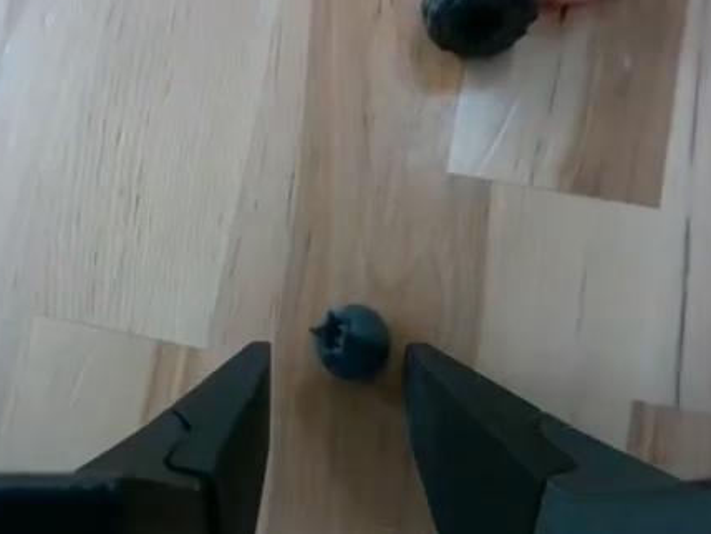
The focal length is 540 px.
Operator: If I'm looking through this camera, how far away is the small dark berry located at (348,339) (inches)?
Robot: 4.2 inches
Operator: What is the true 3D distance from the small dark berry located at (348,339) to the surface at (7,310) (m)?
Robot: 0.080 metres
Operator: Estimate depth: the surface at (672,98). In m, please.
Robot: 0.121 metres
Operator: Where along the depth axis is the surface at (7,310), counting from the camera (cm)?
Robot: 11.7 centimetres
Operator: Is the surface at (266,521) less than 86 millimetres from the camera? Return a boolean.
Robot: false
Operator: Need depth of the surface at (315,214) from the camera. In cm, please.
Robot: 11.9 centimetres
